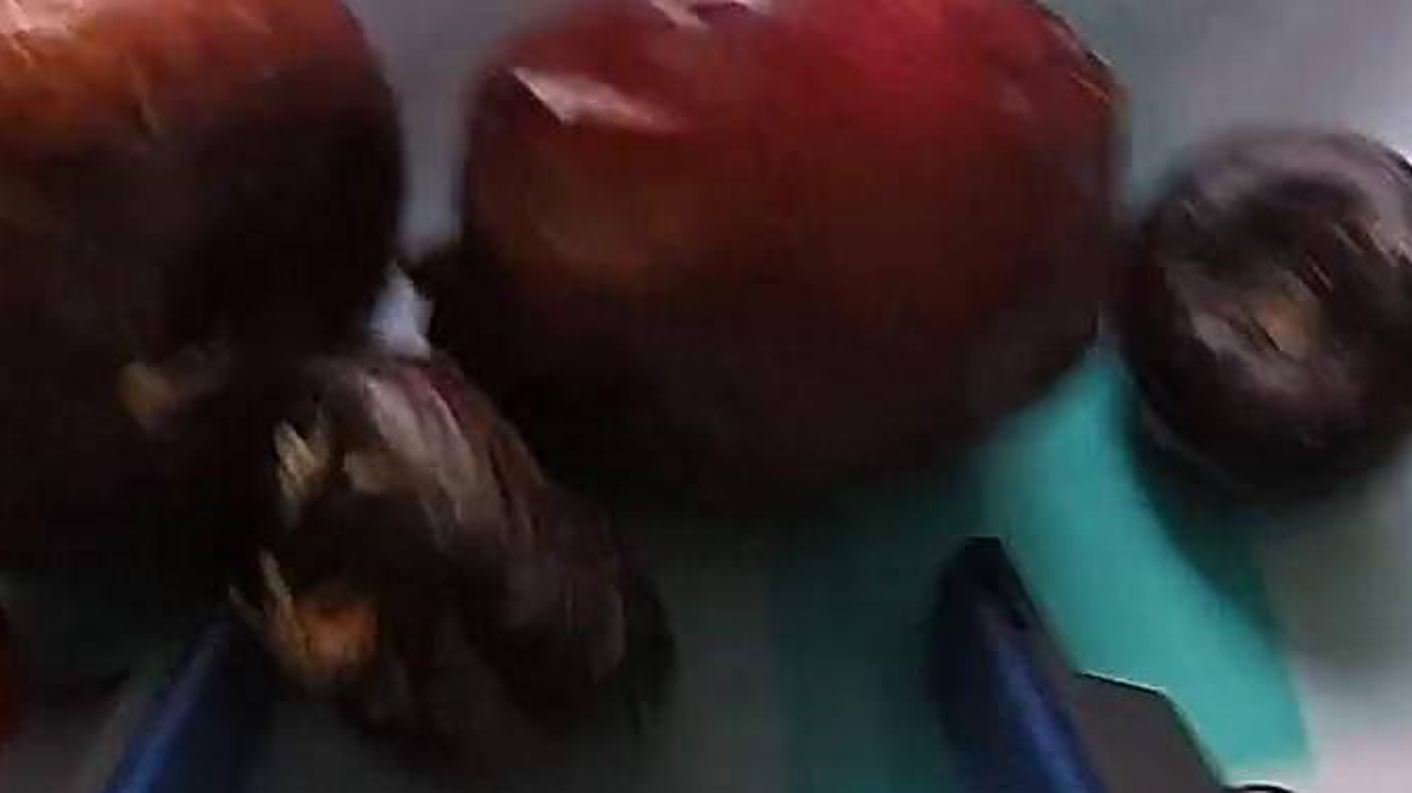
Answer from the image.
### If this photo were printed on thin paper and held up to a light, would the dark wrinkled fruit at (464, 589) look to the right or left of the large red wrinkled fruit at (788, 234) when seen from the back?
Right.

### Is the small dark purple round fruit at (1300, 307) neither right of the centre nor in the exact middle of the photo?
No.

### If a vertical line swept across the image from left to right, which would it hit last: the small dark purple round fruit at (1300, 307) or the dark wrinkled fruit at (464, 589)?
The small dark purple round fruit.

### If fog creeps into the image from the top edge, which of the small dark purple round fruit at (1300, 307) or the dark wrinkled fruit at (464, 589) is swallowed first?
The small dark purple round fruit.

